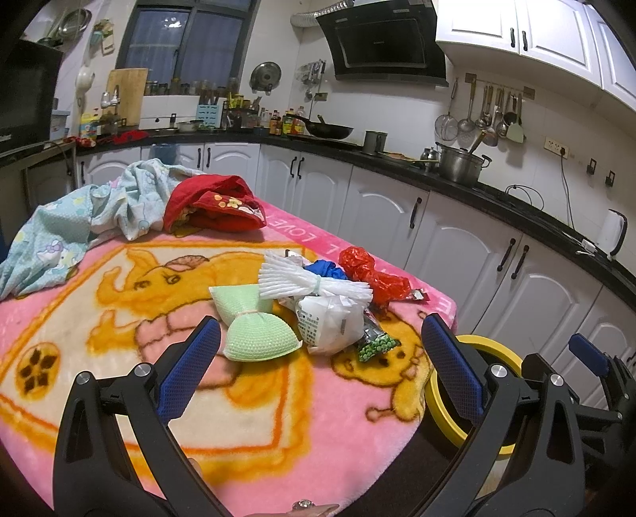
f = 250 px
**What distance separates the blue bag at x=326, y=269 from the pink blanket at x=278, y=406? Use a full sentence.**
The straight-line distance between the blue bag at x=326, y=269 and the pink blanket at x=278, y=406 is 19.1cm.

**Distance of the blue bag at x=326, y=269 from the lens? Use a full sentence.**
Judging by eye, the blue bag at x=326, y=269 is 33.6cm from the camera.

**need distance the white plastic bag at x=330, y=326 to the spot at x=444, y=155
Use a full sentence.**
The vector from the white plastic bag at x=330, y=326 to the spot at x=444, y=155 has a length of 110.6cm.

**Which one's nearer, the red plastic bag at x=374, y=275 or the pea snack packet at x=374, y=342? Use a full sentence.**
In the comparison between the red plastic bag at x=374, y=275 and the pea snack packet at x=374, y=342, the closer to the camera is the pea snack packet.

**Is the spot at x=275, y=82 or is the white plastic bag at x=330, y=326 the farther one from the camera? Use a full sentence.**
Between the spot at x=275, y=82 and the white plastic bag at x=330, y=326, the object deeper in the scene is the spot at x=275, y=82.

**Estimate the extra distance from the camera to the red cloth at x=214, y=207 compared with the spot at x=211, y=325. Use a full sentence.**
The red cloth at x=214, y=207 is farther from the camera than the spot at x=211, y=325 by 35.1cm.

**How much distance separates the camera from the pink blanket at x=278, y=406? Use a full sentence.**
The pink blanket at x=278, y=406 appears at a camera distance of 20.5cm.

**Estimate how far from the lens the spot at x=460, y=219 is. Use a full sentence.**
In camera coordinates, the spot at x=460, y=219 has a depth of 76.6cm.

